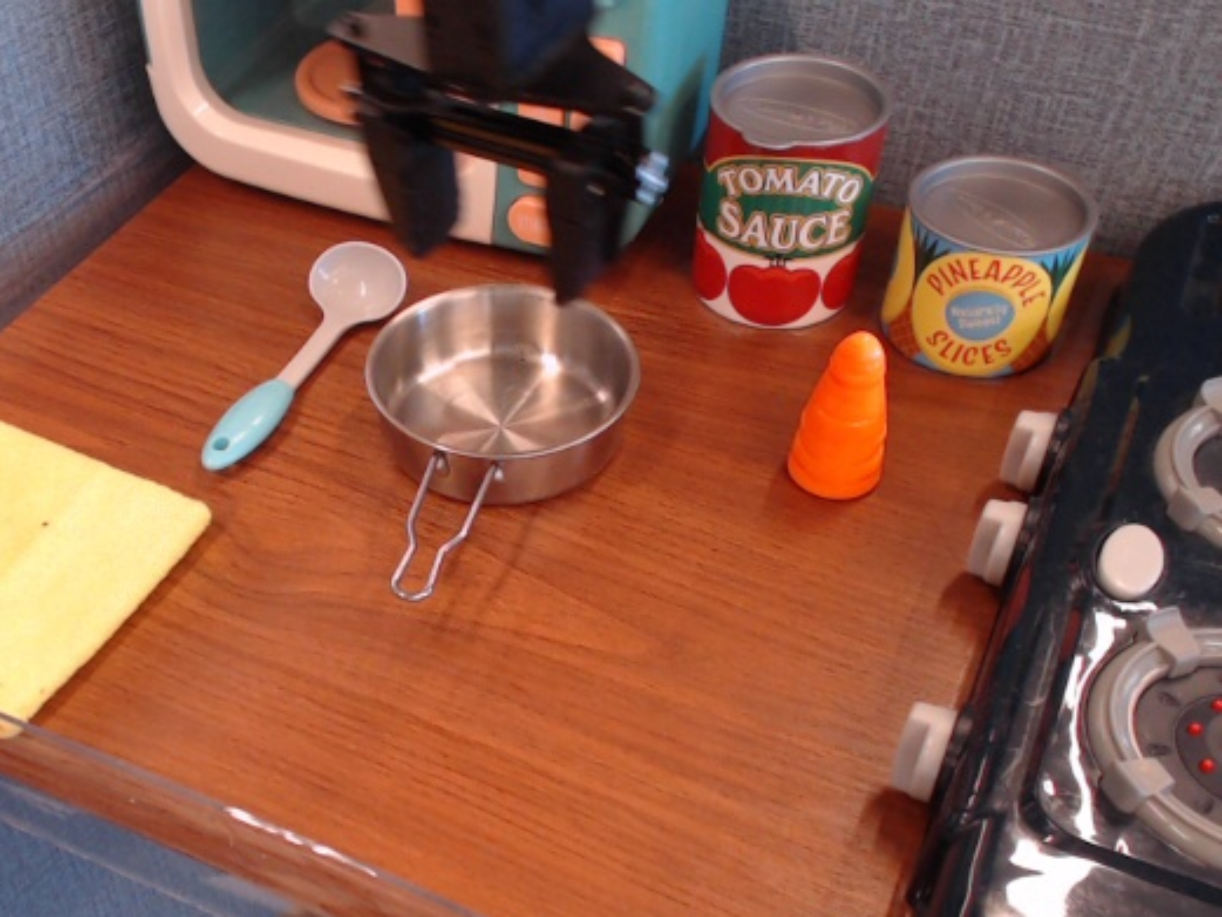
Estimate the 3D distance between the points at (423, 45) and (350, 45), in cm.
3.2
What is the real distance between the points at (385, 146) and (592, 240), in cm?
6.8
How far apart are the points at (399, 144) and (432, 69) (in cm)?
3.2
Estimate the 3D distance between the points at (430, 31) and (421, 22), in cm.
0.3
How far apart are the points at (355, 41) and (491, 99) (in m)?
0.05
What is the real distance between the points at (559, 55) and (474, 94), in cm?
2.6
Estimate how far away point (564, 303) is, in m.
0.41
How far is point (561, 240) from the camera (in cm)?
39.1
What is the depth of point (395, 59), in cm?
38.7
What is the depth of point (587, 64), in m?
0.37
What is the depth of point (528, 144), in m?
0.39
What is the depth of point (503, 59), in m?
0.36
